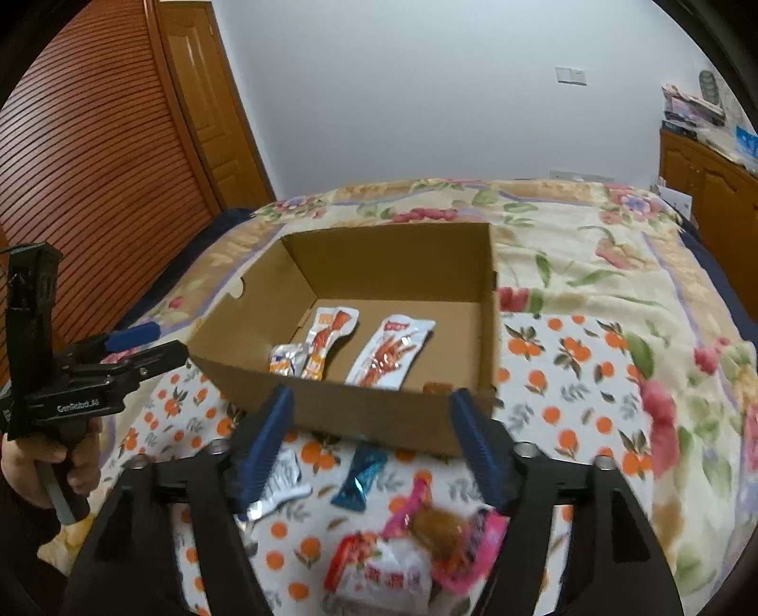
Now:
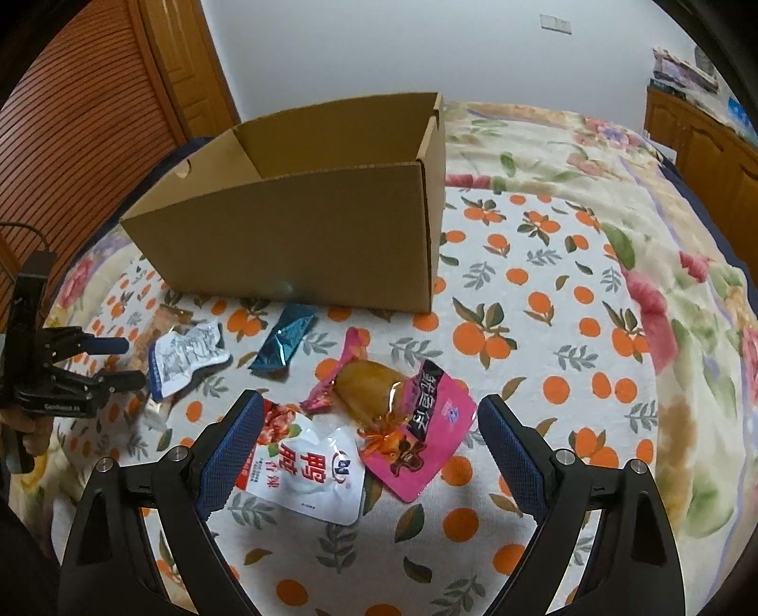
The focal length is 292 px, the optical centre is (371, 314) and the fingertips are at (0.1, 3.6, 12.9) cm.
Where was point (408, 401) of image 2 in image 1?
[465, 536]
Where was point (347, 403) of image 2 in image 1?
[419, 537]
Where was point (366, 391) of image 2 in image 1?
[436, 532]
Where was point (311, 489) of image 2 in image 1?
[391, 593]
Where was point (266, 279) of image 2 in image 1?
[337, 425]
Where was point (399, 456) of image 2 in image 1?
[457, 570]
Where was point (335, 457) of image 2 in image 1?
[410, 572]
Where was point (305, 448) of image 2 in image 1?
[388, 568]
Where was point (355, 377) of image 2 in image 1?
[427, 523]
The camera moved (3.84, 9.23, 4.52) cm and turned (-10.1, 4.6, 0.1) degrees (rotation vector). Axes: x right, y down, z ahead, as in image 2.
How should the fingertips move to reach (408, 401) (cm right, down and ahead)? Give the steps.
Match in image 1: (465, 536)
Lens distortion: too large to triangulate
Depth by eye ≈ 15.3 cm
Right of the camera ≈ 2.0 cm
Down from the camera ≈ 4.7 cm
Offset = (right, down, depth) - fingertips = (2.0, 4.7, 15.3) - (0.1, 3.6, 12.9) = (1.9, 1.1, 2.4) cm
If I closed now, would that point be between the fingertips? no
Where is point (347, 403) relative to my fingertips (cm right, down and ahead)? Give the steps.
Match in image 1: (419, 537)
Lens distortion: too large to triangulate
Depth by eye ≈ 16.9 cm
Right of the camera = (x - centre x) × depth / focal length = (347 - 371) × 16.9 / 292 = -1.4 cm
Down from the camera = (y - centre y) × depth / focal length = (403 - 314) × 16.9 / 292 = 5.2 cm
Offset = (right, down, depth) - fingertips = (-1.4, 5.2, 16.9) - (0.1, 3.6, 12.9) = (-1.5, 1.6, 4.0) cm
If I closed now, would that point be between the fingertips? no
